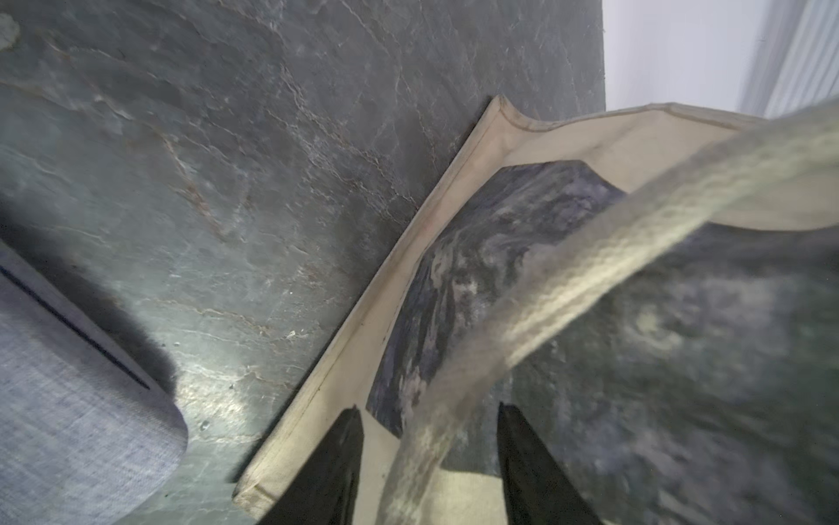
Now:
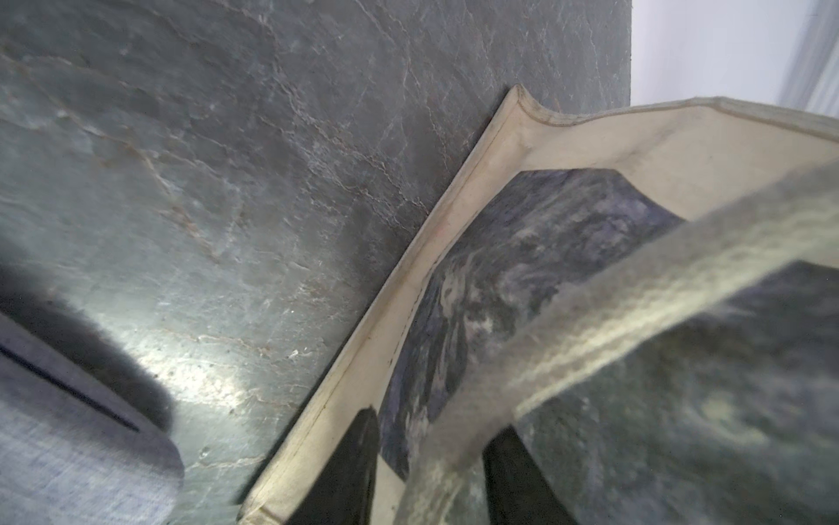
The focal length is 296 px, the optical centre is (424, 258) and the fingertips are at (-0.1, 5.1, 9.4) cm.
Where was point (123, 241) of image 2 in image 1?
[143, 215]
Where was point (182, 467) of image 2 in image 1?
[187, 431]
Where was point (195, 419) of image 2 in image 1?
[197, 391]
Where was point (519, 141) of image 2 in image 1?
[502, 144]
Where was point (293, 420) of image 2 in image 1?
[289, 400]
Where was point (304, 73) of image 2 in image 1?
[308, 74]
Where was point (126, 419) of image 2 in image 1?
[139, 377]
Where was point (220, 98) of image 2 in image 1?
[233, 92]
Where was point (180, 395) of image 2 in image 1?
[184, 365]
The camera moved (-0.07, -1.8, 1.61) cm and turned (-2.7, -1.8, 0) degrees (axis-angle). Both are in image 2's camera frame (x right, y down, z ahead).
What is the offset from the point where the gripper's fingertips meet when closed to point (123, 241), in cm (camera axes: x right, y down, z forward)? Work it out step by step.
Match in image 1: (143, 215)
Lens distortion: small
With the camera's turn undone = (143, 215) rotated by (2.7, 1.8, 0) degrees = (158, 202)
Parallax in y = 202 - 241 = -39 px
Pixels from centre = 202 - 258 = -56 px
Depth = (focal length * move down - pixels from centre * move ahead) / parallax = (296 * (-1.8) - (-56) * 1.61) / (-39) = (-532.8 - (-90.16)) / (-39) = -442.64 / (-39) = 11.3 cm
Right of the camera = (x - centre x) * depth / focal length = (123 - 424) * 11.3 / 296 = -11.5 cm
Down from the camera = (y - centre y) * depth / focal length = (241 - 258) * 11.3 / 296 = -0.6 cm
From the fingertips = (right, down, depth) - fingertips = (-11.5, -0.6, 11.3) - (-0.1, 5.1, 9.4) = (-11.4, -5.7, 1.9) cm
Between the fingers? no
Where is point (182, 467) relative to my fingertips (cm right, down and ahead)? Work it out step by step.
Match in image 1: (187, 431)
Lens distortion: small
With the camera's turn undone = (187, 431) rotated by (2.7, 1.8, 0) degrees = (208, 409)
Parallax in y = 409 - 467 = -58 px
Pixels from centre = 409 - 258 = 151 px
Depth = (focal length * move down - pixels from centre * move ahead) / parallax = (296 * (-1.8) - 151 * 1.61) / (-58) = (-532.8 - 243.11) / (-58) = -775.91 / (-58) = 13.4 cm
Right of the camera ≈ -11.0 cm
Down from the camera ≈ 8.9 cm
From the fingertips = (right, down, depth) - fingertips = (-11.0, 8.9, 13.4) - (-0.1, 5.1, 9.4) = (-10.9, 3.8, 4.0) cm
Between the fingers? no
